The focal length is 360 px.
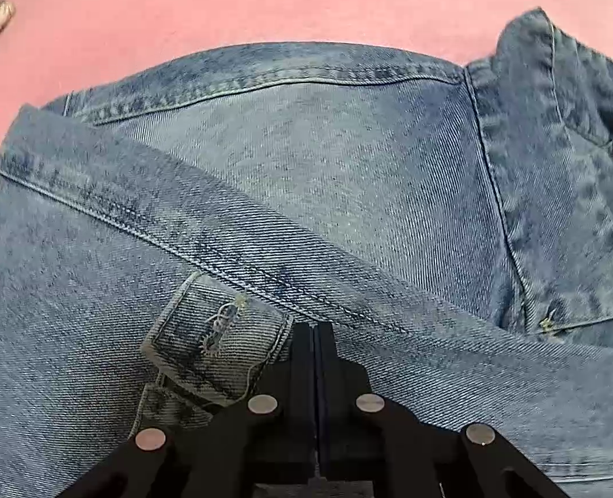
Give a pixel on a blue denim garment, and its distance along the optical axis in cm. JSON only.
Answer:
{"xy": [332, 176], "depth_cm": 15.0}

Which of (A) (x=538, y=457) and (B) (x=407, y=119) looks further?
(B) (x=407, y=119)

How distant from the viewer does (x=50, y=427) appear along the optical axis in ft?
0.29

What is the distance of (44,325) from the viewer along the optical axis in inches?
4.30

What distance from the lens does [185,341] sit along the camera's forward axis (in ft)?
0.38

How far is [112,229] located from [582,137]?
0.28 metres

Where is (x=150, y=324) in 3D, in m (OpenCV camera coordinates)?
(-0.056, 0.028, 0.116)

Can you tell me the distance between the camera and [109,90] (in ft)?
0.49

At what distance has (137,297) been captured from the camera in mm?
119

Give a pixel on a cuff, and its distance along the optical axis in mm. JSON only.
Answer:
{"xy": [585, 176], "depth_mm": 166}

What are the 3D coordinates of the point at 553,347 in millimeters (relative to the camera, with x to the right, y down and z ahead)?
(116, 47, 131)

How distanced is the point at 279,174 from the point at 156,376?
94mm

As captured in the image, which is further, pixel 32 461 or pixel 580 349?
pixel 580 349

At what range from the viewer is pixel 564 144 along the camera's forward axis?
0.554 feet

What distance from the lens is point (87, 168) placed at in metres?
0.12

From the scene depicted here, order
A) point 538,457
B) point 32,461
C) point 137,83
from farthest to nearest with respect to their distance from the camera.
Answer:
point 137,83
point 538,457
point 32,461

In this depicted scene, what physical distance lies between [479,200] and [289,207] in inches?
3.71

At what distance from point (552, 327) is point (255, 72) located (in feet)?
0.64

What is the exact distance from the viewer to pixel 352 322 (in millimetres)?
124
